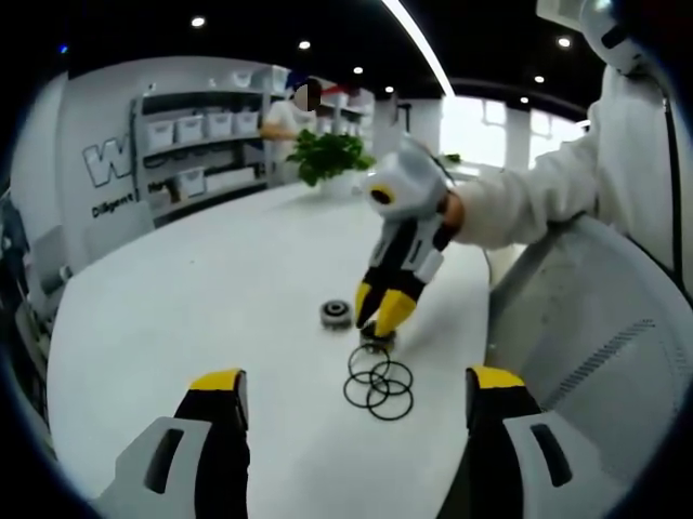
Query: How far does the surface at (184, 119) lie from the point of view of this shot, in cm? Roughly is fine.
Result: 131 centimetres.
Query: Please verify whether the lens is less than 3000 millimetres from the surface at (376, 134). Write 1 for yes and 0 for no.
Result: 0
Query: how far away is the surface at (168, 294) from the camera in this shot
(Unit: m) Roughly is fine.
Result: 0.33 metres.
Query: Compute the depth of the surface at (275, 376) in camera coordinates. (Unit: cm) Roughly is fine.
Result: 21 centimetres.
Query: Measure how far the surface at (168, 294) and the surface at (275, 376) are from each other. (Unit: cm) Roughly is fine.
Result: 30 centimetres.
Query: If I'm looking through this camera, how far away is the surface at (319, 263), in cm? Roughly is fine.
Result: 43 centimetres.
